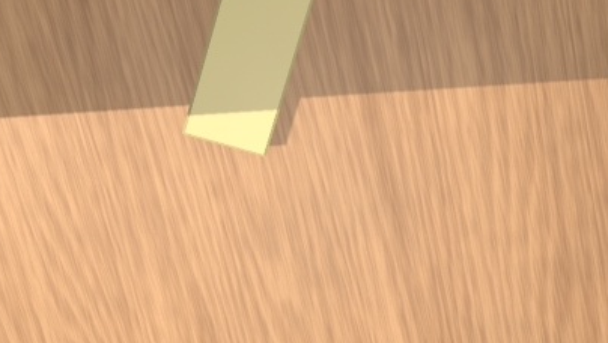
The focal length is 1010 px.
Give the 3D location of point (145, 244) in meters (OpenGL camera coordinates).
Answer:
(-0.062, -0.029, -0.394)

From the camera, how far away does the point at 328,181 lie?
0.39 metres

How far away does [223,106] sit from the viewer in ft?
1.19

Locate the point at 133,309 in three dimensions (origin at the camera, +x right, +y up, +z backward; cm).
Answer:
(-6.8, -5.5, -40.2)

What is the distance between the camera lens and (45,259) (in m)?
0.39

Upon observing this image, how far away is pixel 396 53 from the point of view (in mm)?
377

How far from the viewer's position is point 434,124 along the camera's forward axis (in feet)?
1.26

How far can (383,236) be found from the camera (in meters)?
0.40

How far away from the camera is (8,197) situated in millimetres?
386

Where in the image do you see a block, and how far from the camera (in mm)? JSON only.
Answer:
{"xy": [253, 41], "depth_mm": 357}

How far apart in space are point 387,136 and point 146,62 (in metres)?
0.10

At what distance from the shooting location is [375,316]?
16.03 inches
